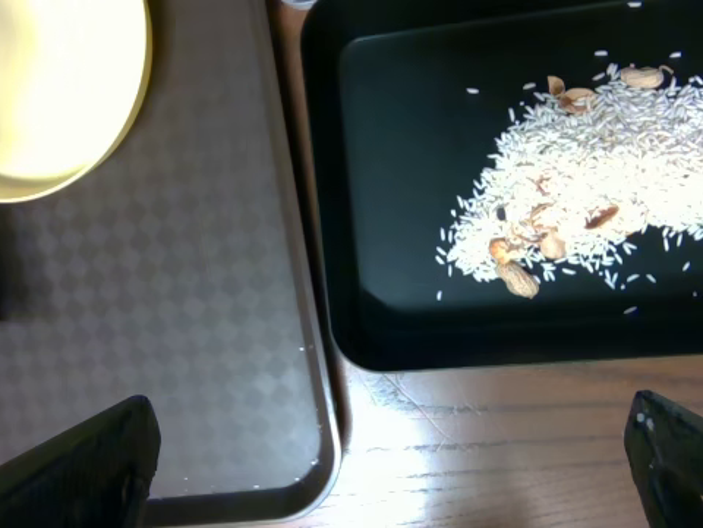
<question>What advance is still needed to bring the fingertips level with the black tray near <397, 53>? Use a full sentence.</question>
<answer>Ignoring sideways offset, the black tray near <397, 53> is ahead of the fingertips along the gripper's axis by 211 millimetres.</answer>
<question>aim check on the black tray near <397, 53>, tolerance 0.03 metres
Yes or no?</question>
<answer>No</answer>
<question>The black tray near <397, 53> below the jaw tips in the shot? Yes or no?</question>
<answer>No.</answer>
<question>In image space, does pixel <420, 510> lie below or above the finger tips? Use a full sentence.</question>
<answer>Pixel <420, 510> appears below the finger tips in the photo.</answer>
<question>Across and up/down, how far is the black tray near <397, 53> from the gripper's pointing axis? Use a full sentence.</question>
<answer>It's 7 millimetres to the right and 67 millimetres up in the gripper's frame.</answer>
